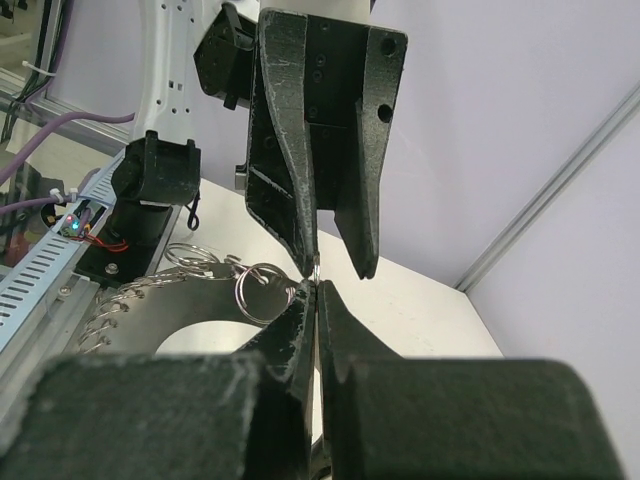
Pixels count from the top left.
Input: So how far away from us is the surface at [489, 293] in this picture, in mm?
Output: 937 millimetres
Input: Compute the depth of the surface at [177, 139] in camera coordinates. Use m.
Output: 0.447 metres
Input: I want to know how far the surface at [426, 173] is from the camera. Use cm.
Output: 84.6 centimetres
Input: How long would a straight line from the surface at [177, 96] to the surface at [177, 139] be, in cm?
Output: 4.8 centimetres
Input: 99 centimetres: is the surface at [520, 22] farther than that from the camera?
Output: no
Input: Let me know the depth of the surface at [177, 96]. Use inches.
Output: 17.3 inches
